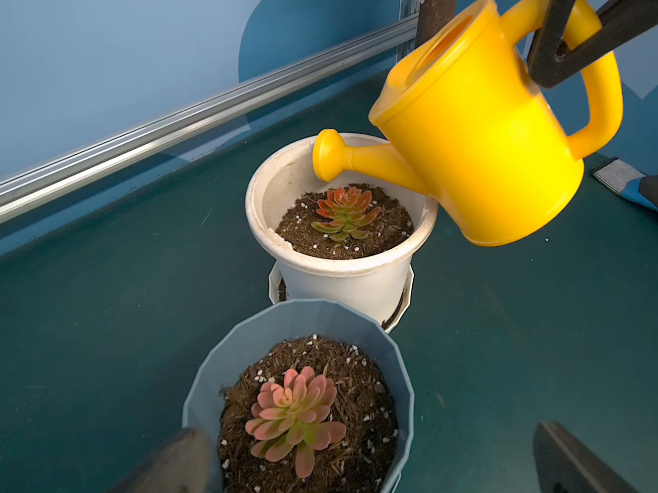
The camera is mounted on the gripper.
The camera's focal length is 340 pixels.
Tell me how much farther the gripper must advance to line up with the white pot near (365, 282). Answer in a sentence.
Looking down the gripper's axis, the fingertips are behind the white pot near (365, 282) by 16.0 cm.
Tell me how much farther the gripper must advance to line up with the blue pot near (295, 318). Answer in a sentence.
Looking down the gripper's axis, the fingertips are behind the blue pot near (295, 318) by 13.8 cm.
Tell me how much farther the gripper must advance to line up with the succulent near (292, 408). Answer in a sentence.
Looking down the gripper's axis, the fingertips are behind the succulent near (292, 408) by 8.8 cm.
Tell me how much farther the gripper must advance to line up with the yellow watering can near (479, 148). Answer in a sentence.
Looking down the gripper's axis, the fingertips are behind the yellow watering can near (479, 148) by 13.2 cm.
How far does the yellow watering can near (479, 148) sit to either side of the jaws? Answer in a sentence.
The lateral shift required before the jaws line up with the yellow watering can near (479, 148) is 6.2 cm to the right.
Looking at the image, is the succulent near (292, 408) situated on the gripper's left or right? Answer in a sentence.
The lateral correction needed for the succulent near (292, 408) is to the left.
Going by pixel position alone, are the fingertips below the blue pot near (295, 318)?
Yes.
